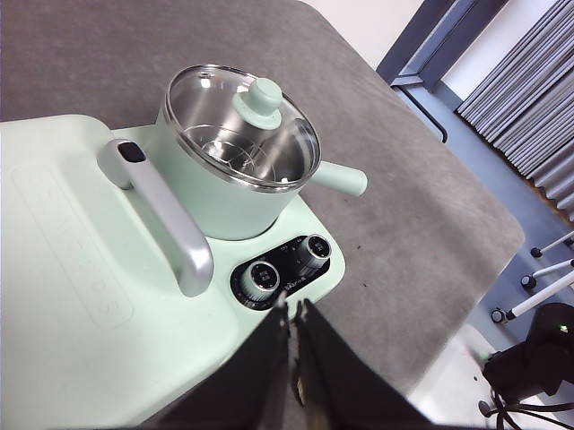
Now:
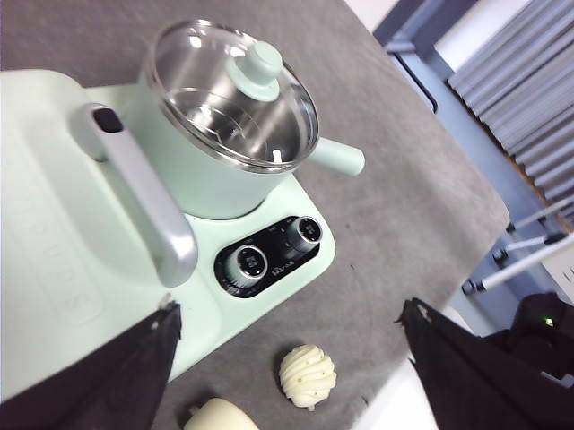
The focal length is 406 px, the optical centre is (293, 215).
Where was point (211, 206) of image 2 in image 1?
[225, 226]
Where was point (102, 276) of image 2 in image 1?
[129, 287]
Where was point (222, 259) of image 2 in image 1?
[238, 275]
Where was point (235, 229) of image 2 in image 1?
[249, 248]
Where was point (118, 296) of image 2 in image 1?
[144, 305]
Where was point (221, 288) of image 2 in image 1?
[237, 301]
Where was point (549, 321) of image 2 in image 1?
[564, 327]
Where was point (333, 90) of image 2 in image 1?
[338, 122]
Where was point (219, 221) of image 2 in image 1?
[234, 242]
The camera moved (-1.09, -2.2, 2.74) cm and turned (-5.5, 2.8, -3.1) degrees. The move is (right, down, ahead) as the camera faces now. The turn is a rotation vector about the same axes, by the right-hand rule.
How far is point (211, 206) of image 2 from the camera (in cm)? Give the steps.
In image 1: (225, 226)
Lens distortion: small
With the camera's turn undone = (225, 226) rotated by (5.5, -2.8, 3.1) degrees = (205, 183)
Parallax in y = 183 - 206 = -23 px
Pixels from centre = 183 - 215 = -32 px
Depth = (focal length · move down - pixels from centre · move ahead) / parallax = (406 · (-2.2) - (-32) · 2.74) / (-23) = (-893.2 - (-87.68)) / (-23) = -805.52 / (-23) = 35.0 cm
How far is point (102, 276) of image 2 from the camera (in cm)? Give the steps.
In image 1: (129, 287)
Lens distortion: small
With the camera's turn undone = (129, 287) rotated by (5.5, -2.8, 3.1) degrees = (105, 239)
Parallax in y = 239 - 276 = -37 px
Pixels from centre = 239 - 215 = 24 px
Depth = (focal length · move down - pixels from centre · move ahead) / parallax = (406 · (-2.2) - 24 · 2.74) / (-37) = (-893.2 - 65.76) / (-37) = -958.96 / (-37) = 25.9 cm
